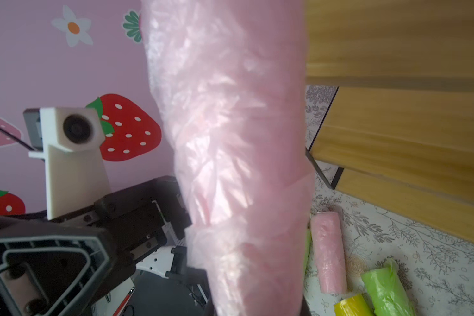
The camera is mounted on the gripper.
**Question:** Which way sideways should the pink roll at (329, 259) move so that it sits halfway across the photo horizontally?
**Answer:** left

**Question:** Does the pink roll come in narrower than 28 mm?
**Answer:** no

